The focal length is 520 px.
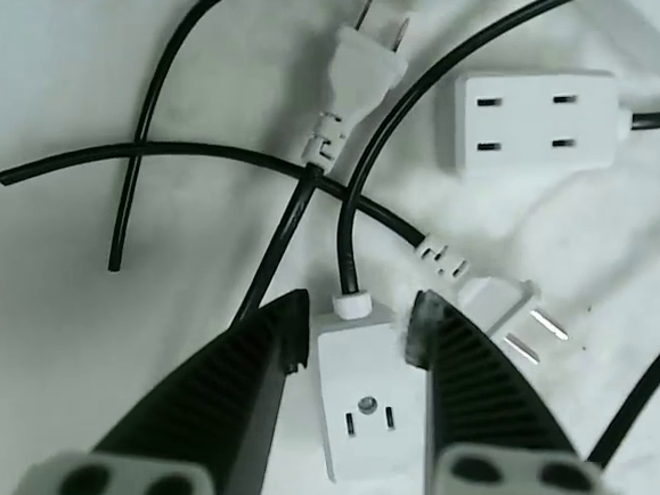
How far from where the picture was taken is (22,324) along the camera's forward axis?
0.544ft

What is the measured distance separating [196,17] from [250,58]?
0.019 metres

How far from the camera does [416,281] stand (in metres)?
0.175

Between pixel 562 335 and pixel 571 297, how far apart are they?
0.014 metres

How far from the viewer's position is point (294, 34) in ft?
0.535

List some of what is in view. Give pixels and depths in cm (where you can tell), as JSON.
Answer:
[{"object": "white double socket block", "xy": [535, 118], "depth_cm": 15.1}, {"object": "two-prong plug", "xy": [361, 70], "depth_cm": 15.5}, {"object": "black cord", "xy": [348, 230]}, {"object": "single socket block", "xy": [364, 413], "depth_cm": 17.4}]

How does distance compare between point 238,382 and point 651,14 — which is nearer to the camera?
point 238,382

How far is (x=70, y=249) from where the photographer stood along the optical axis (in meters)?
0.164

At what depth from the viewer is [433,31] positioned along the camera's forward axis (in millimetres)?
165

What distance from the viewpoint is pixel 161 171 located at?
0.538 ft

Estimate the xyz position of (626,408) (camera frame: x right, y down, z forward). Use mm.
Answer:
(85, 46, 151)

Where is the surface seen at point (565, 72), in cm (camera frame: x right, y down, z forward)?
(7.1, -5.2, 15.5)

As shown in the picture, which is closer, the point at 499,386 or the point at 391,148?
the point at 499,386

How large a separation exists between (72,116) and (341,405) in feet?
0.410

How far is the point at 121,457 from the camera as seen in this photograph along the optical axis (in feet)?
0.251

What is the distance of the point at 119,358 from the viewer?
0.558 ft

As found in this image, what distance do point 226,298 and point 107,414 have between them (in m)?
0.054
